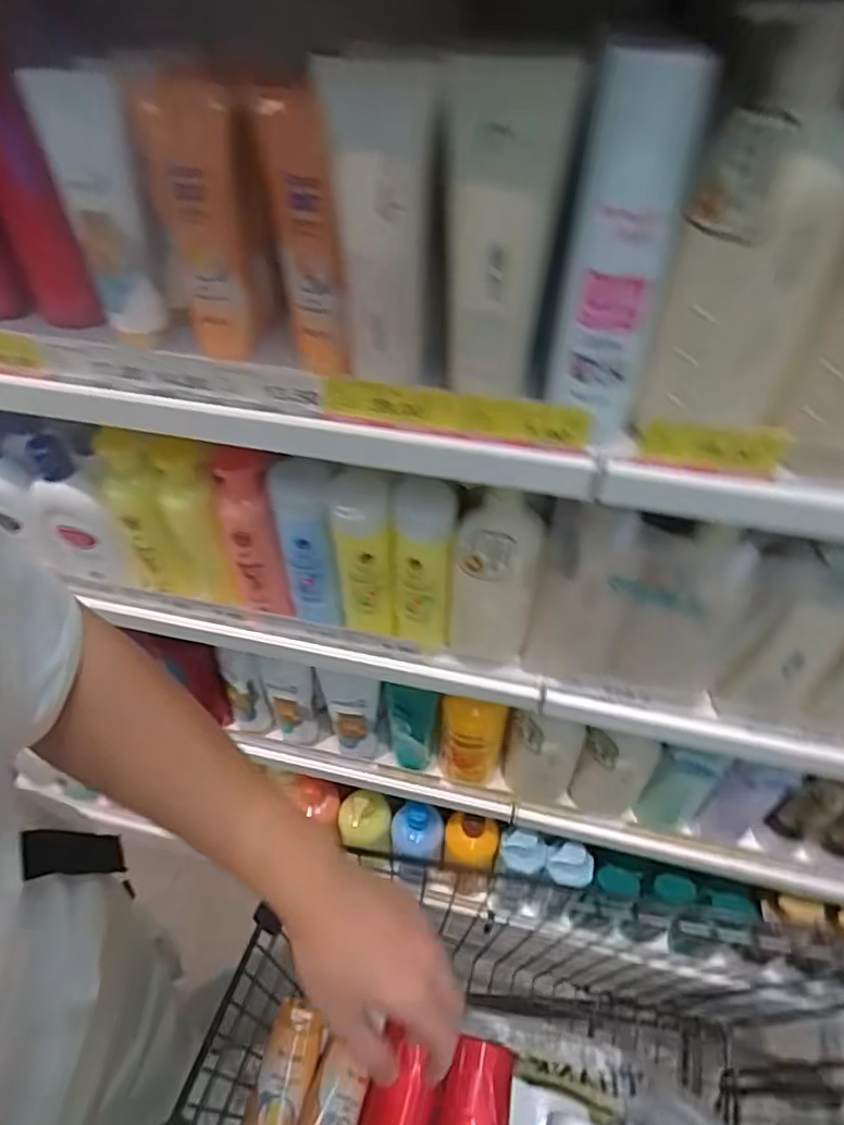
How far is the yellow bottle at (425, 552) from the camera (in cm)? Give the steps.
Edge pixels: (425, 478), (425, 649)
True size ≈ 16.7 cm
Size in the image = 649 - 478 = 171 px
Focal length ≈ 630 px
Distance = focal length * true size / size in the image = 630 * 16.7 / 171 = 61.5 cm
